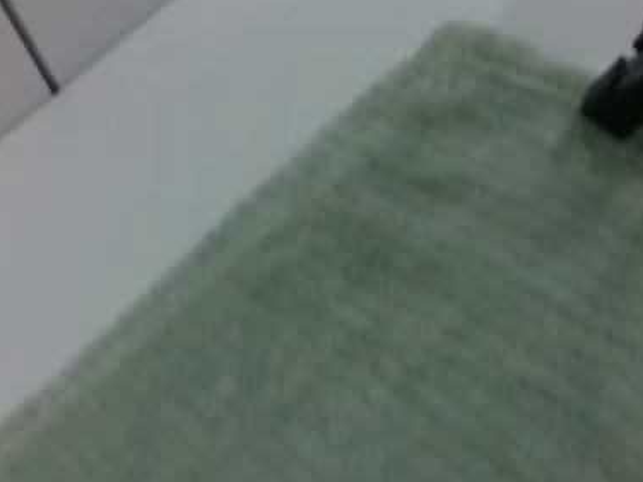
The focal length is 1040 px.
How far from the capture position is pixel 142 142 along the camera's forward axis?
0.43m

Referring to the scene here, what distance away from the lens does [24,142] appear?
17.66 inches

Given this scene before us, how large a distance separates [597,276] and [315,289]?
9.4 cm

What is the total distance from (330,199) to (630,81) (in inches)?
4.33

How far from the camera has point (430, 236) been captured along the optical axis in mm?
366

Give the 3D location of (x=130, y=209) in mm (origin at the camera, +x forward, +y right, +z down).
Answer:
(410, -75, -13)

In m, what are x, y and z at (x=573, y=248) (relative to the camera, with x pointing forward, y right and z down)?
(0.351, 0.084, 0.003)

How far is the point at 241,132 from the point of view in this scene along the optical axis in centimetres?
42.3

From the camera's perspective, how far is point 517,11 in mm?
431

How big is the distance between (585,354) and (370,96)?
14.1cm

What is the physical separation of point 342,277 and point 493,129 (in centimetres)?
8.2

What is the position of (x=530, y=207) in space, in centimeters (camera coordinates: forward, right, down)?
(36.5, 7.2, -1.1)

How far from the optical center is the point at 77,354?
36.9 cm

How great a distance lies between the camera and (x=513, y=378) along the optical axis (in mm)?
326

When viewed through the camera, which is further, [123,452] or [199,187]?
[199,187]

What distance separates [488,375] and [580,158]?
0.09 metres

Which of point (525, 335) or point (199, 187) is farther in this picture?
point (199, 187)

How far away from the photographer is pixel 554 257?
350 mm

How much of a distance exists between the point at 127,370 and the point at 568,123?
181mm

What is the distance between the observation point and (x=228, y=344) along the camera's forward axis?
35.5 cm
